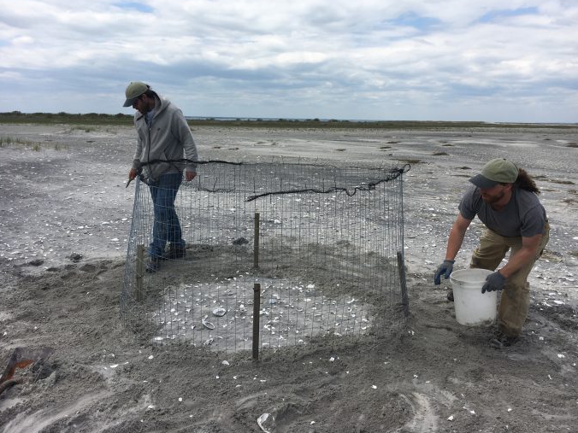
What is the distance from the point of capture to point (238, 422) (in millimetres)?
3506

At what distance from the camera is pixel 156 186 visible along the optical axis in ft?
18.5

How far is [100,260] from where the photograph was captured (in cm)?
668

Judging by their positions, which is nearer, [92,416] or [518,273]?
[92,416]

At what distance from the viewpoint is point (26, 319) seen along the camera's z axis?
16.5 feet

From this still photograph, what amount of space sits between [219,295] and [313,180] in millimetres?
7343

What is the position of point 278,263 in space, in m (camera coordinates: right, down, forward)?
(-0.14, 0.63, 6.59)

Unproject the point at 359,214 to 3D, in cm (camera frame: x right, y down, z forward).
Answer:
(135, -3, 933)

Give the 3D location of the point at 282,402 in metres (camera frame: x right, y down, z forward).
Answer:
(-0.05, 1.41, 3.70)

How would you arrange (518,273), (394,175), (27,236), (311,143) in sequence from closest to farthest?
1. (518,273)
2. (394,175)
3. (27,236)
4. (311,143)

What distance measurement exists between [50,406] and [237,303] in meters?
2.16

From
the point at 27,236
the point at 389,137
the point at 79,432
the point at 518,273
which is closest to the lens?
the point at 79,432

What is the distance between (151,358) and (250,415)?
119 centimetres

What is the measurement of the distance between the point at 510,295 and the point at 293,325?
6.86ft

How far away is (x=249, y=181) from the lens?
1160cm

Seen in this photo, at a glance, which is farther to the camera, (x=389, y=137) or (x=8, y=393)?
(x=389, y=137)

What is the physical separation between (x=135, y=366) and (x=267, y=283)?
210cm

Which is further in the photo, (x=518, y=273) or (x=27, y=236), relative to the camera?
(x=27, y=236)

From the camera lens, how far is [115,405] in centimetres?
365

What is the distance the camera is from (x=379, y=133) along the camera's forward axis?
44.6m

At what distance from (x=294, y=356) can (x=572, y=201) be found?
30.9 feet

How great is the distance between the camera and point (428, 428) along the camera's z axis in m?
3.50

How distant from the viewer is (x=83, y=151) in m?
19.5
